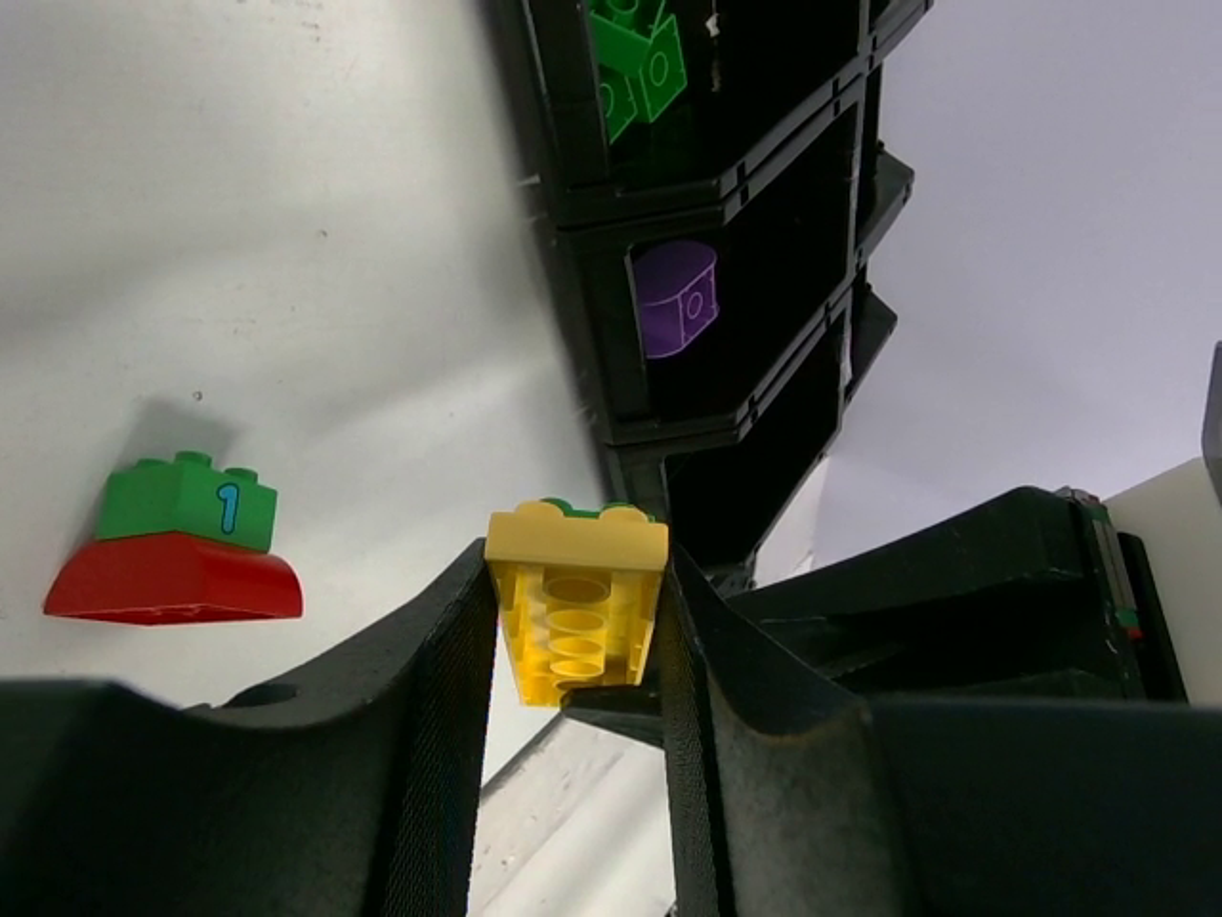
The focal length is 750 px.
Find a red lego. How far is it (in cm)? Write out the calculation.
Pixel: (172, 577)
Edge pixels: (58, 578), (294, 578)
Size in pixels = 294 - 58 = 236 px
Actual size ≈ 6.3 cm
Distance = focal length * actual size / size in pixels = 750 * 6.3 / 236 = 20.0 cm
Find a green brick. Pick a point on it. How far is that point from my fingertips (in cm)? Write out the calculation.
Where the fingertips would meet: at (578, 552), depth ≈ 14.9 cm
Green brick: at (180, 495), depth ≈ 19.3 cm
Forward = object depth - fingertip depth = 19.3 - 14.9 = 4.4 cm
Right of the fingertips ≈ -10.5 cm
Down from the fingertips ≈ -0.9 cm
Straight-line distance = sqrt(forward^2 + right^2 + down^2) = sqrt(4.4^2 + (-10.5)^2 + (-0.9)^2) = 11.4 cm
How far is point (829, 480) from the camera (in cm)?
83.3
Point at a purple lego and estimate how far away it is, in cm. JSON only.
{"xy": [676, 285], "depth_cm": 35.7}
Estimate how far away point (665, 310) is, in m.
0.355
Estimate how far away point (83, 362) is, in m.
0.192
